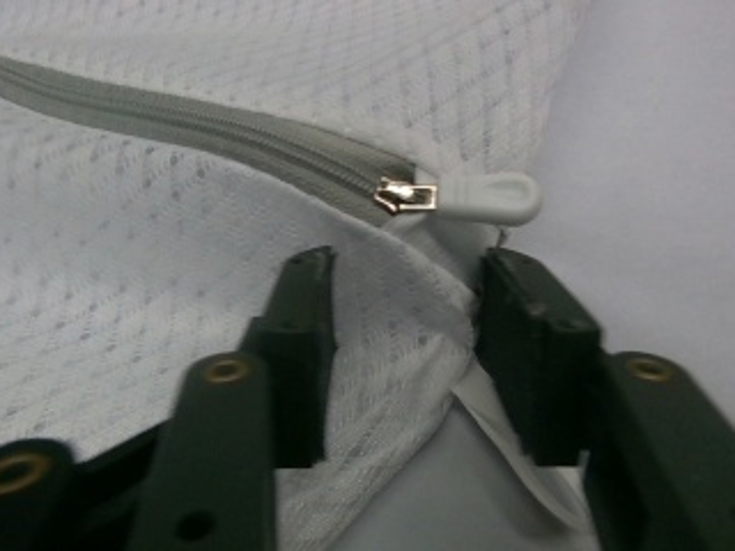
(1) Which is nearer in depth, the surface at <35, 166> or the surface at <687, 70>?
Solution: The surface at <35, 166> is nearer.
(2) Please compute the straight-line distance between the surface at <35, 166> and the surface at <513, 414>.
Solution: I'd say 11.7 cm.
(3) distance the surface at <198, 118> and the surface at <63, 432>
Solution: ~6.9 cm
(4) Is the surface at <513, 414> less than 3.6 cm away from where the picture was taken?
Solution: no
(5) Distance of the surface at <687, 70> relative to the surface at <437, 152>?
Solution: Roughly 10.5 cm in a straight line.
